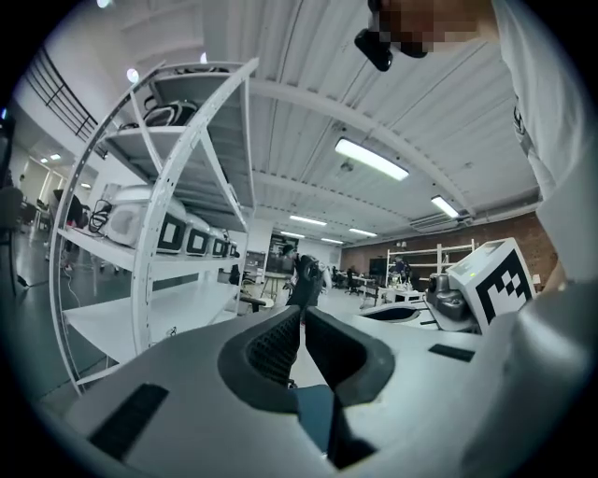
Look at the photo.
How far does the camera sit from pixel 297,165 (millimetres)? Approximately 2599 millimetres.
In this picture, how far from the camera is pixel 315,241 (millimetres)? Approximately 5221 millimetres.
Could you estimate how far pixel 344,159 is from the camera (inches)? Approximately 86.4 inches.
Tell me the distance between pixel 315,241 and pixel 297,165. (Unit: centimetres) Approximately 311.6 centimetres.
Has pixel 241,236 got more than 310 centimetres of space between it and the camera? Yes.
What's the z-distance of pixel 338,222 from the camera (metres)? Approximately 4.849 metres.
